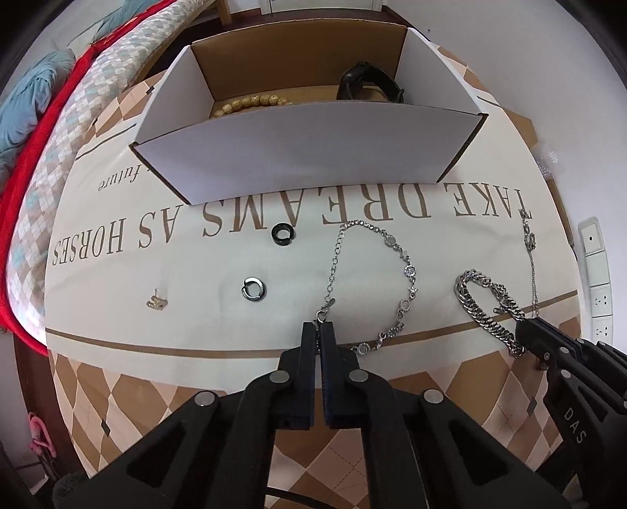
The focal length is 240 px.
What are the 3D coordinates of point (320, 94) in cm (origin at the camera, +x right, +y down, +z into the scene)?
(0.4, -14.7, 16.9)

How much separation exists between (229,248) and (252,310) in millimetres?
41

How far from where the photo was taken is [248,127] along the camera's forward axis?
0.292ft

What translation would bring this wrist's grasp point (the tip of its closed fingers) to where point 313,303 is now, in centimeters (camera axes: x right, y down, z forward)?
(-0.1, -1.4, 0.3)

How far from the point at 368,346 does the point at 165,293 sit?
13.2cm

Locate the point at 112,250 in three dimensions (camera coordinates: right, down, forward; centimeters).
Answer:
(-16.6, -1.2, 14.4)

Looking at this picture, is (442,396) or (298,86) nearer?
(442,396)

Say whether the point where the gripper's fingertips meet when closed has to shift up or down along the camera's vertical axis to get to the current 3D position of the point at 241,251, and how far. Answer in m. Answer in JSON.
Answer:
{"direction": "up", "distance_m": 0.044}

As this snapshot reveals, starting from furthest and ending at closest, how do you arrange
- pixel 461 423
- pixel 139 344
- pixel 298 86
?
pixel 298 86, pixel 139 344, pixel 461 423

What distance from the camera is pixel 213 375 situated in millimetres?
125

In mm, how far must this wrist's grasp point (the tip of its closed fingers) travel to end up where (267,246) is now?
55

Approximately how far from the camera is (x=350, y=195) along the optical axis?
148mm

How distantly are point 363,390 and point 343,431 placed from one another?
0.239ft

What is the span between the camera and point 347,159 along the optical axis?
0.121 m

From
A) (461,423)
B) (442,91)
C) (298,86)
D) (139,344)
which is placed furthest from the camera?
(298,86)

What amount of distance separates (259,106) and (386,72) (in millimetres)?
118

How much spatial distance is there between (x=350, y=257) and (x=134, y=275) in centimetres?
15.3

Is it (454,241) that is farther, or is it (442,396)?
(454,241)

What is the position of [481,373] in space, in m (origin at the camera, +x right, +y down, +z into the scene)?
(0.110, 0.071, 0.120)

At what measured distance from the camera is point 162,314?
133 mm

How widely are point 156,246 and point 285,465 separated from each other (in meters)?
0.170

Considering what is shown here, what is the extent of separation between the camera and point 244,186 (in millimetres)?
137

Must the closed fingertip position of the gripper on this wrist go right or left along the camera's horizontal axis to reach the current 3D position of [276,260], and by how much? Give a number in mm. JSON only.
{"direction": "left", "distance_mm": 23}

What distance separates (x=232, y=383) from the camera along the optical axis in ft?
0.405

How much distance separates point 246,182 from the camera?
0.438 ft

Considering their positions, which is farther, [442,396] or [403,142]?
[403,142]

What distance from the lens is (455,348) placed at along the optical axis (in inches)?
4.91
